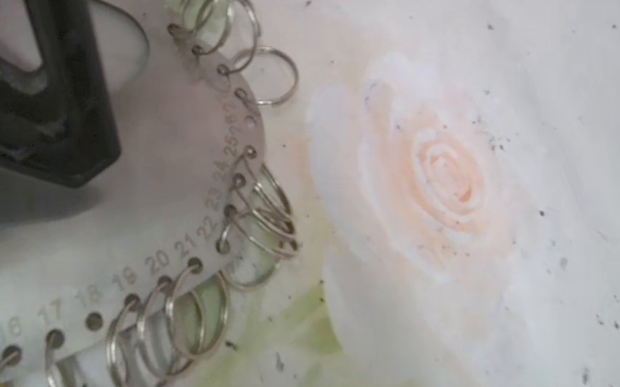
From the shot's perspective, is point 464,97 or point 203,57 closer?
point 203,57

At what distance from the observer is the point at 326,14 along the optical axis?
0.618ft

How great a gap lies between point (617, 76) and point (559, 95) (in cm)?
5.4

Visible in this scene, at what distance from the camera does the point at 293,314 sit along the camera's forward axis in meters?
0.152

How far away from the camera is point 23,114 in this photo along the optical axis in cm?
9.0

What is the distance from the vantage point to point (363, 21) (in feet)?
0.652

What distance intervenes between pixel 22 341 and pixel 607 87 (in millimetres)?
289

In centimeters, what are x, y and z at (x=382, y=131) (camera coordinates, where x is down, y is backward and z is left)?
(-2.1, -19.0, -2.4)

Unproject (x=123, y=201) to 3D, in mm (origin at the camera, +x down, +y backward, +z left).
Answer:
(2, -123, 49)

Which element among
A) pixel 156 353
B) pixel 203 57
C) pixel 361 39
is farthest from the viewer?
pixel 361 39

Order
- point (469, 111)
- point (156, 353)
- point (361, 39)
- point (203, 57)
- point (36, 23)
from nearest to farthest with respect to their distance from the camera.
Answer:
point (36, 23)
point (156, 353)
point (203, 57)
point (361, 39)
point (469, 111)

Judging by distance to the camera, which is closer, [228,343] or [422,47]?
[228,343]

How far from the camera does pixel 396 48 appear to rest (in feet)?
0.675

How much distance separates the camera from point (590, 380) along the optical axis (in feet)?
0.724

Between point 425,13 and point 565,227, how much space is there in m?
0.102

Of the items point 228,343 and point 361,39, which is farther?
point 361,39

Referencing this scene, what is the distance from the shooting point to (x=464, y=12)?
0.236m

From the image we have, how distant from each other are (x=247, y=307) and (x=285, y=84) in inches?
2.80

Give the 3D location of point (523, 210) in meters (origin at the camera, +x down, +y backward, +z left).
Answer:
(0.006, -0.223, -0.081)

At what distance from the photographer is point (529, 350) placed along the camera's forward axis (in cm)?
20.6

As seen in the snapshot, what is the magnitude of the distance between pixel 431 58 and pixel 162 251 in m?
0.140

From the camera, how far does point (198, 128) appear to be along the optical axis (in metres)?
0.141

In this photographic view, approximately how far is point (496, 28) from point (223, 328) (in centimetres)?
18.5
